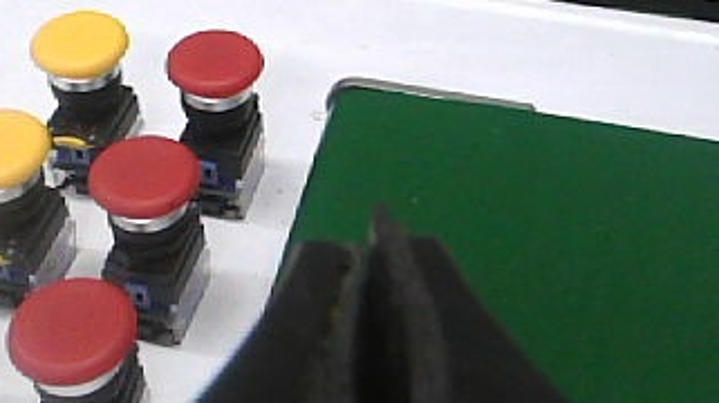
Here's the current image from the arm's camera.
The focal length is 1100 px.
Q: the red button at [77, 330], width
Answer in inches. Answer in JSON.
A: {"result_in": 1.5}
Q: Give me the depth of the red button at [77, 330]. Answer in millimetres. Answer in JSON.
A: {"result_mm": 337}
